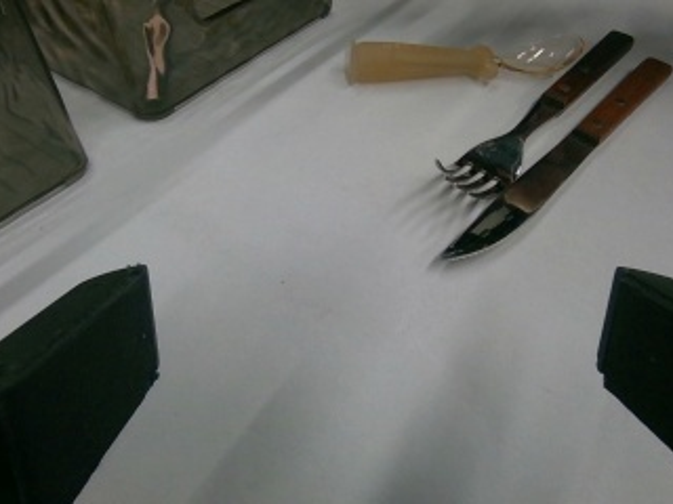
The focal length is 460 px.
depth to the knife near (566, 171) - 7.8 inches.
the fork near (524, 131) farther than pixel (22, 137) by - 2.5 inches.
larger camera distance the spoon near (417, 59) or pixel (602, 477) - The spoon near (417, 59).
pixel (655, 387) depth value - 2.8 inches.
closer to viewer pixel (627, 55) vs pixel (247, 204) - Pixel (247, 204).
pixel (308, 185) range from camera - 7.4 inches.
